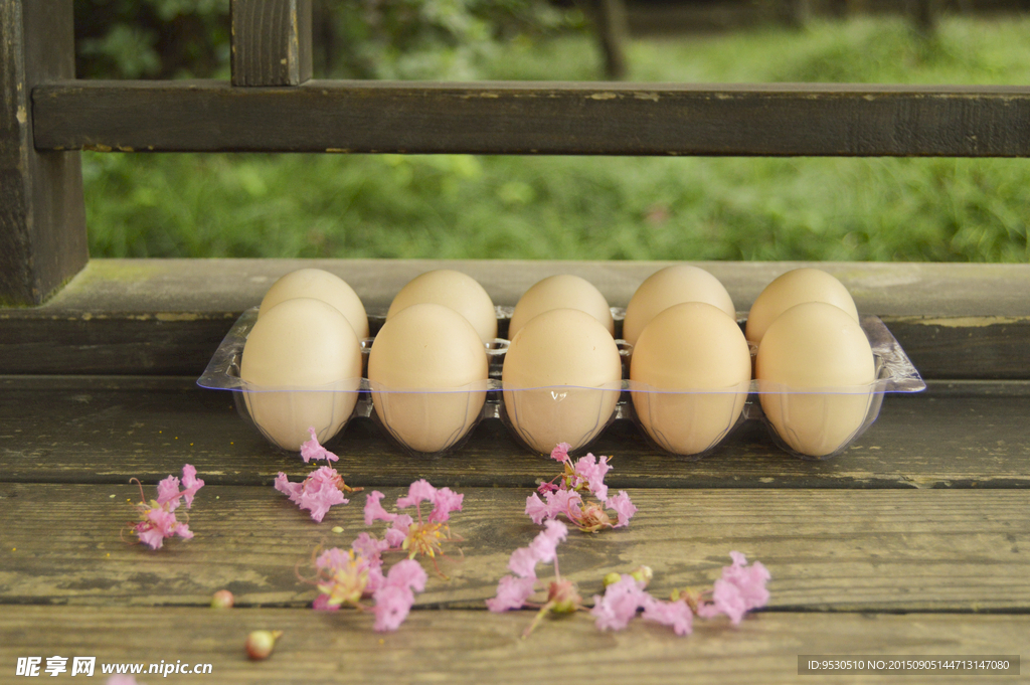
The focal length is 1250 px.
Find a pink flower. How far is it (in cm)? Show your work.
Pixel: (573, 499)
Endpoints: (538, 487), (636, 507)
Size in pixels = sqrt((636 - 538)^2 + (507 - 487)^2) = 100 px
Real size ≈ 3.6 cm
Depth = focal length * real size / size in pixels = 1250 * 3.6 / 100 = 45.0 cm
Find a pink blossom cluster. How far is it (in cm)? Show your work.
Pixel: (683, 610)
Endpoints: (590, 612), (763, 587)
Size in pixels = sqrt((763 - 590)^2 + (612 - 587)^2) = 175 px
Real size ≈ 5.6 cm
Depth = focal length * real size / size in pixels = 1250 * 5.6 / 175 = 40.0 cm
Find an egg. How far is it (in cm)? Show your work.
Pixel: (815, 378)
Endpoints: (813, 302), (817, 457)
Size in pixels = sqrt((817 - 813)^2 + (457 - 302)^2) = 155 px
Real size ≈ 5.8 cm
Depth = focal length * real size / size in pixels = 1250 * 5.8 / 155 = 46.8 cm
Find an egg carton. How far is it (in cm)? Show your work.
Pixel: (567, 404)
Endpoints: (202, 384), (917, 389)
Size in pixels = sqrt((917 - 202)^2 + (389 - 384)^2) = 715 px
Real size ≈ 27.4 cm
Depth = focal length * real size / size in pixels = 1250 * 27.4 / 715 = 47.9 cm
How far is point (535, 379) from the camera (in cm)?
46.3
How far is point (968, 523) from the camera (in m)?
0.449
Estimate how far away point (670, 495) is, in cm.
46.7
